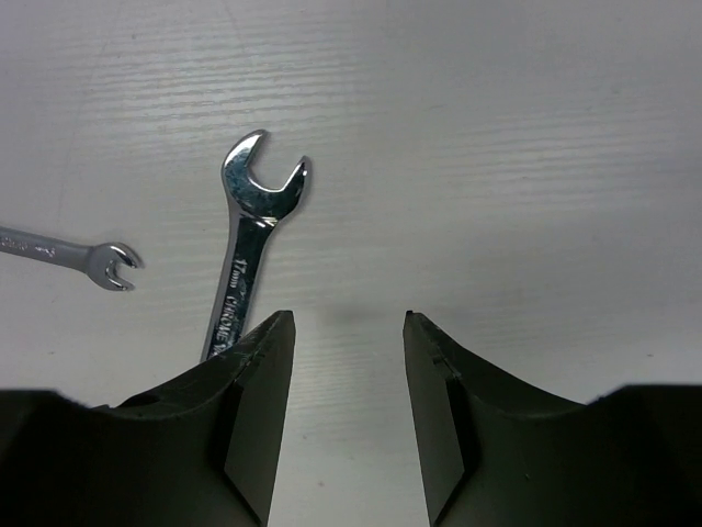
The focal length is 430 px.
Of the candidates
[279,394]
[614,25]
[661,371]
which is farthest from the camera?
[661,371]

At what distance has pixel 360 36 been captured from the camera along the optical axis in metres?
0.162

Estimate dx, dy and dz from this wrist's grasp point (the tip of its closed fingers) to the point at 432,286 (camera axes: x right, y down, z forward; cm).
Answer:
(3.5, -1.1, 2.9)

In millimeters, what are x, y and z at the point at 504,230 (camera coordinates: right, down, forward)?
(63, -13, 173)

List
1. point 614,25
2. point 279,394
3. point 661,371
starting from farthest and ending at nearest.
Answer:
point 661,371 > point 614,25 > point 279,394

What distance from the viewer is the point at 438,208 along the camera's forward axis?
6.78 inches

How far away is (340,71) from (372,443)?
0.513 feet

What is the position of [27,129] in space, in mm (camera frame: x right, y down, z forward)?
(-130, -54, 174)

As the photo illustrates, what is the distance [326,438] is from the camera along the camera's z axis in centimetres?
19.3

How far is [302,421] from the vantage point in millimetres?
192

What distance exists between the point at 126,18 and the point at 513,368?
209 mm

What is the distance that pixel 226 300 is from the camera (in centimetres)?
18.3

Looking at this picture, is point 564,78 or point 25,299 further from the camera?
point 25,299

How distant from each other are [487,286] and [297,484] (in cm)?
12.5

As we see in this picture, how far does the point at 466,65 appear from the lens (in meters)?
0.162

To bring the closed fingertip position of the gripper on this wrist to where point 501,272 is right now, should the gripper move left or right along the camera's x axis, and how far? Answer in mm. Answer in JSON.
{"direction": "right", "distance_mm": 63}

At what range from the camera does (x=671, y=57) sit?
0.158 m

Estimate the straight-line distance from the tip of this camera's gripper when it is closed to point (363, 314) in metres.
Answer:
0.033

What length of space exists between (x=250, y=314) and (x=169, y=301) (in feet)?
0.116

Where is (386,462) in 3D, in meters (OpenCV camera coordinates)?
(0.018, 0.091, 0.194)

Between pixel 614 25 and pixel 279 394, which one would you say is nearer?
pixel 279 394

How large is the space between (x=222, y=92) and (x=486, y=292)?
0.132 m

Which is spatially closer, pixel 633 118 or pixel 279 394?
pixel 279 394

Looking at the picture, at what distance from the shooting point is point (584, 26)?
0.518 feet

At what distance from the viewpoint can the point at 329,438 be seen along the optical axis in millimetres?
193

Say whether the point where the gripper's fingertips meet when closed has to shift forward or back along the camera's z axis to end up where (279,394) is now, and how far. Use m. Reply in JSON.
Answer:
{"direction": "back", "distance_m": 0.024}

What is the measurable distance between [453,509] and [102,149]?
177 mm
